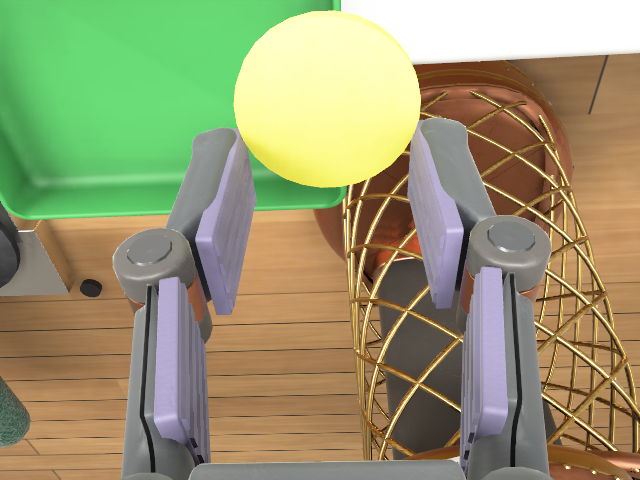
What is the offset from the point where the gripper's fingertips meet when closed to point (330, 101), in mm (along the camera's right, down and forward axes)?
(0, -22, -6)

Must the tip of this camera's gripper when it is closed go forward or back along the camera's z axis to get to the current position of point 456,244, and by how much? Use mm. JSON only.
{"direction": "back", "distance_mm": 29}

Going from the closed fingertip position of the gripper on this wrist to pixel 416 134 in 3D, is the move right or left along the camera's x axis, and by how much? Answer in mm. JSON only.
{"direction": "right", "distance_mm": 22}

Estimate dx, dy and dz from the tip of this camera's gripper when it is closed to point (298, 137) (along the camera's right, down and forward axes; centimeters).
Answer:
(-0.8, -1.4, 0.1)

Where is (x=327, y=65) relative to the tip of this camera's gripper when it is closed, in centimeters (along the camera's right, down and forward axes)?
(-0.1, -2.9, -1.2)

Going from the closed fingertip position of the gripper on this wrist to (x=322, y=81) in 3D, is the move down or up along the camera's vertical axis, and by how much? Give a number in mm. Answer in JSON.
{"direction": "up", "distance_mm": 26}

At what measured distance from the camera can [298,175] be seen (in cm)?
14.5

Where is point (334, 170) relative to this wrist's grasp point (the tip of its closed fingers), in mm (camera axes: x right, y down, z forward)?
(1, -7, 8)

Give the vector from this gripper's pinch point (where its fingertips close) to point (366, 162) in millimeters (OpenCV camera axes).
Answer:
(10, -9, 6)

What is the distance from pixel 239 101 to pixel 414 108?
0.043 metres

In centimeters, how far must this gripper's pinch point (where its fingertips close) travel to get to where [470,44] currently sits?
12.8

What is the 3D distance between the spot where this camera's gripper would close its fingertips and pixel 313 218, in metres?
1.278

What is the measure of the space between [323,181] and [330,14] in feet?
0.144

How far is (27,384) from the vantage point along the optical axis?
1.951m

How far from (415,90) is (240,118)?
43mm

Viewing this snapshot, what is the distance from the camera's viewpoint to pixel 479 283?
0.315 ft

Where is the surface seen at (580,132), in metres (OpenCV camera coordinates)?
(0.603, -0.249, 1.234)

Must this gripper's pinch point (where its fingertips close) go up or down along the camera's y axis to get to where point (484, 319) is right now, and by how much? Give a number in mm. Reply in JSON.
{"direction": "down", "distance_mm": 25}

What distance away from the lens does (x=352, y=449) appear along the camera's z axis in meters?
2.255

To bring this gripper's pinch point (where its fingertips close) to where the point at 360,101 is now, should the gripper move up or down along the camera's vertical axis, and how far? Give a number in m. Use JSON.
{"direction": "up", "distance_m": 0.022}
